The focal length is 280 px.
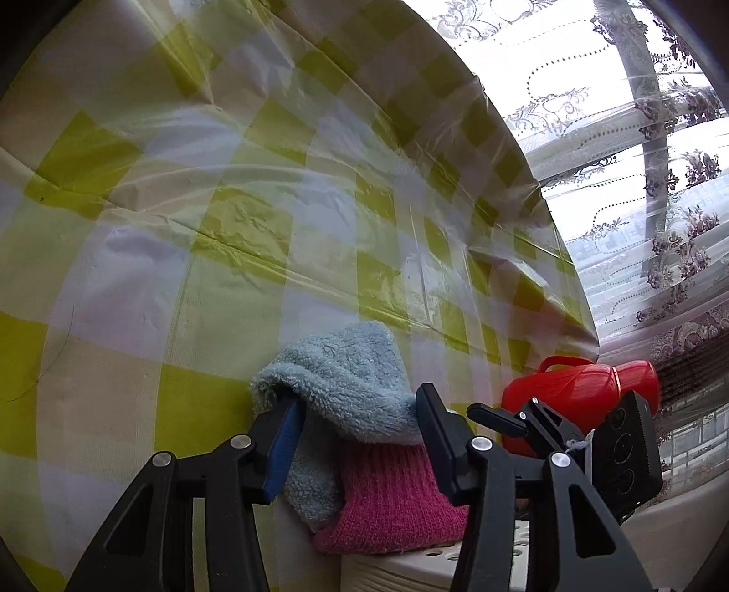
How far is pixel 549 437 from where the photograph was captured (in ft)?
0.579

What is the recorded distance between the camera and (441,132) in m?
0.307

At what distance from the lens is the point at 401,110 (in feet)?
0.889

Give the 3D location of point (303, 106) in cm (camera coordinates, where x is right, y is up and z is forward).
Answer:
(-5.0, 18.8, 20.1)

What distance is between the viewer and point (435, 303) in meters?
0.272

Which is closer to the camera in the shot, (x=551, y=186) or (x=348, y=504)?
(x=348, y=504)

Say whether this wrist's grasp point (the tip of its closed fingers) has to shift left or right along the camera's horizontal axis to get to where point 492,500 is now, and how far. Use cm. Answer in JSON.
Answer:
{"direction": "right", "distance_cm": 3.4}

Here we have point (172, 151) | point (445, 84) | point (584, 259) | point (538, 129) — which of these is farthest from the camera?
point (584, 259)

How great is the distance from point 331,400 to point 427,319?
15.9 centimetres

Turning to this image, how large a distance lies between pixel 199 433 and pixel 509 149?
52.9 centimetres

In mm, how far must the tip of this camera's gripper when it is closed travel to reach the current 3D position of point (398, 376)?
42

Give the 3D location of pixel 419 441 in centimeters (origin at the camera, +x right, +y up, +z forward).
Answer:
(2.9, -6.2, 12.5)

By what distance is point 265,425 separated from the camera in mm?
89

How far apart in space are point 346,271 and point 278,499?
0.490 feet

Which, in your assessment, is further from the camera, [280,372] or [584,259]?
[584,259]

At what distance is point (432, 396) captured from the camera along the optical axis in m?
0.108

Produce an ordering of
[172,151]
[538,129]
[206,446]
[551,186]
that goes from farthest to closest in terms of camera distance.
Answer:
[551,186], [538,129], [172,151], [206,446]

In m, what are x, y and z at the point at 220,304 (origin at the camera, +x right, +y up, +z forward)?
(-0.067, 0.005, 0.123)

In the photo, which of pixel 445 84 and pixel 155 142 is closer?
pixel 155 142

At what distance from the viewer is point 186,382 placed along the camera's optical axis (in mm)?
101

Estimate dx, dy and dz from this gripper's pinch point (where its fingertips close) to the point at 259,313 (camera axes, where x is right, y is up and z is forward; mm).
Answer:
(-51, 35, 7)

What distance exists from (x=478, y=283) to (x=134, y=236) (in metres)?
0.411

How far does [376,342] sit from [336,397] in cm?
5.6

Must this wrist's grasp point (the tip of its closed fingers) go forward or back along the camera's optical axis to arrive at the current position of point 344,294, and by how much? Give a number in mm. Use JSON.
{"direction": "forward", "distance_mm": 55}

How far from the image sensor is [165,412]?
0.296 ft

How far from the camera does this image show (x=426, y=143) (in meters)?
0.311

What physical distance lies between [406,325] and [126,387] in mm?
195
